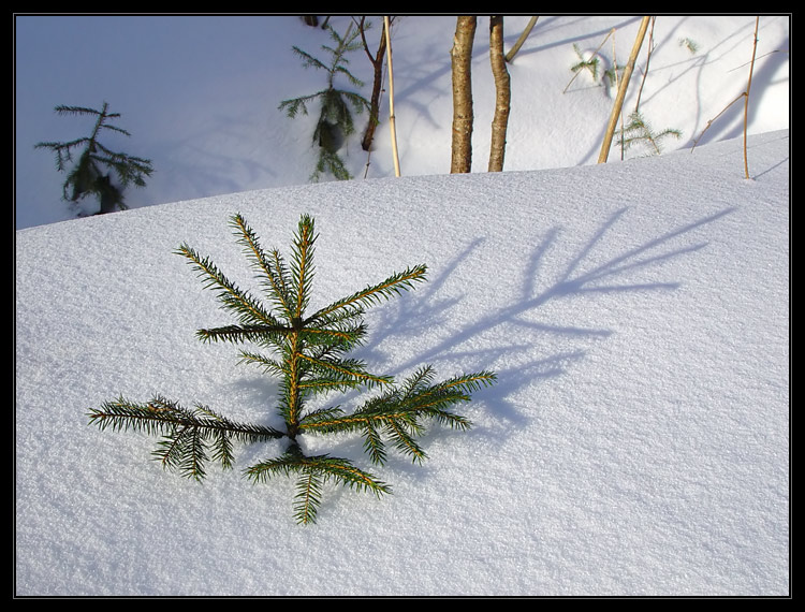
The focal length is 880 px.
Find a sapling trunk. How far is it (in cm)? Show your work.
Location: (623, 90)
Opposite edges: (600, 162), (646, 16)
Span in pixels = √((646 − 600)² + (162 − 16)²) = 153 px
Real span ≈ 35.0 cm
Depth = focal length × real span ÷ span in pixels = 880 × 35.0 ÷ 153 = 201.3 cm
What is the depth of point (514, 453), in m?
1.05
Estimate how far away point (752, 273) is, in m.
1.31
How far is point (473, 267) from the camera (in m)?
1.30
